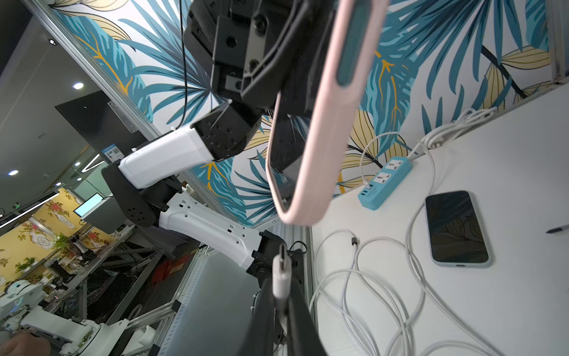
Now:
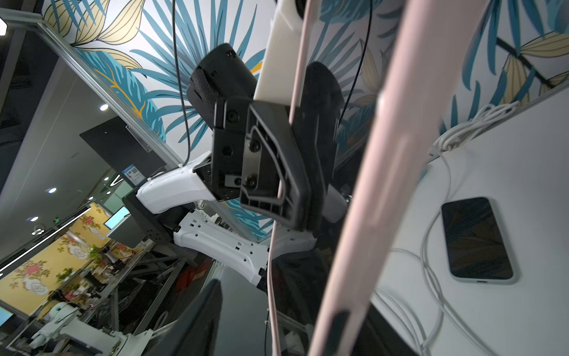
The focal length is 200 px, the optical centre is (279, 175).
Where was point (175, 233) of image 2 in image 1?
[162, 213]
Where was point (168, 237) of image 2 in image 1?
[153, 218]
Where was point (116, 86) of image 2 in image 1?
[100, 57]
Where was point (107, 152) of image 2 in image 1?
[86, 128]
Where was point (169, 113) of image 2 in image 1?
[158, 92]
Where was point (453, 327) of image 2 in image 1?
[435, 306]
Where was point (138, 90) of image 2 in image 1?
[125, 63]
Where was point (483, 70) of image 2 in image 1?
[467, 75]
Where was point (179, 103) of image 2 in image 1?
[170, 82]
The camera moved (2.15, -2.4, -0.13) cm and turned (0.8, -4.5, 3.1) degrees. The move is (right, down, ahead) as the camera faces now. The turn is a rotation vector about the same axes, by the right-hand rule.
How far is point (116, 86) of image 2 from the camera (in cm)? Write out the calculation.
In image 1: (100, 57)
Lens distortion: small, but non-square pixels can throw off triangulation
Depth ≈ 61.3 cm
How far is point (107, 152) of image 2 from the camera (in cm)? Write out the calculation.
In image 1: (86, 128)
Lens distortion: small
Without the rotation = (86, 128) rotated by (-0.8, 4.5, -3.1) degrees = (113, 143)
Shift in y = 143 − 152 = -9 px, too small to triangulate
Depth ≈ 69.1 cm
